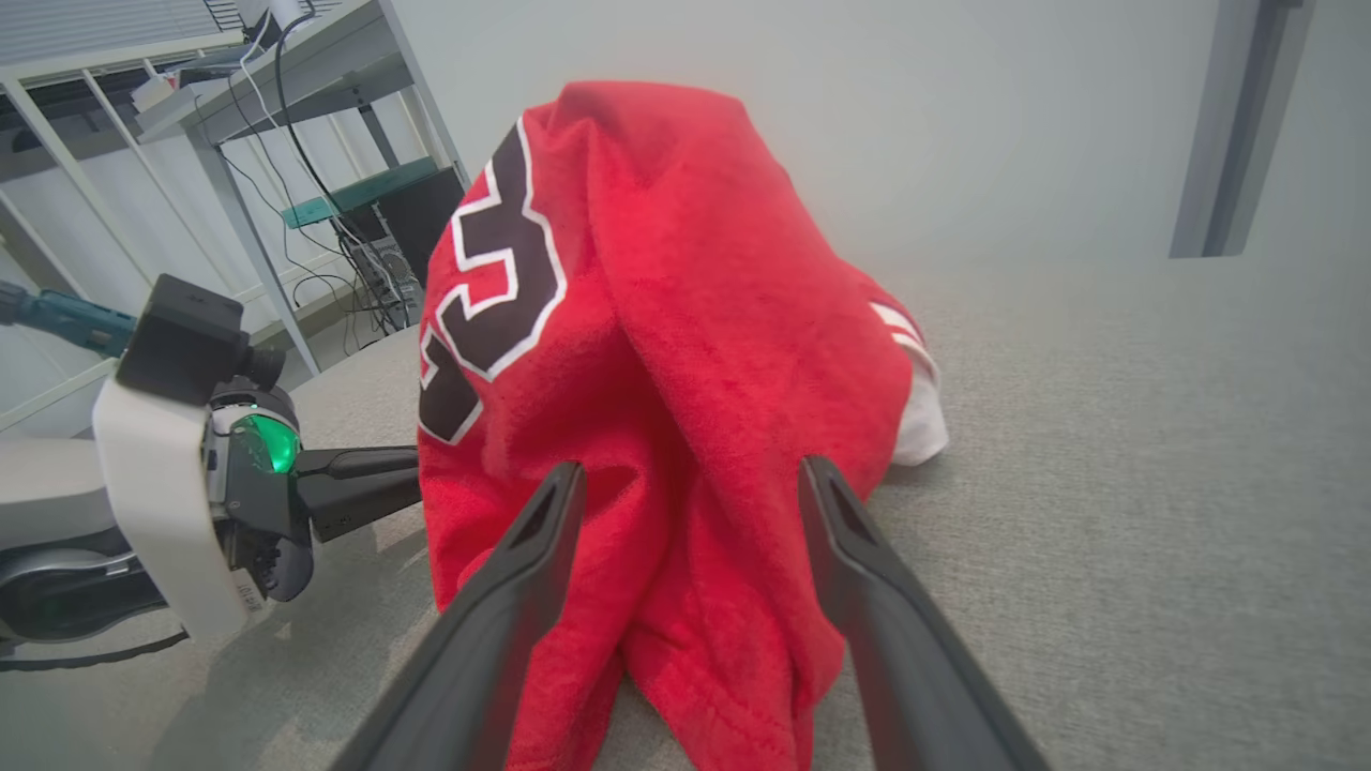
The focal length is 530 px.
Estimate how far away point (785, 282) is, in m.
0.12
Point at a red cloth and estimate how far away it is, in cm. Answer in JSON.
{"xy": [711, 365], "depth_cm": 11.4}
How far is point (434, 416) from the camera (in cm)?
17.1
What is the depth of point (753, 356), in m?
0.12
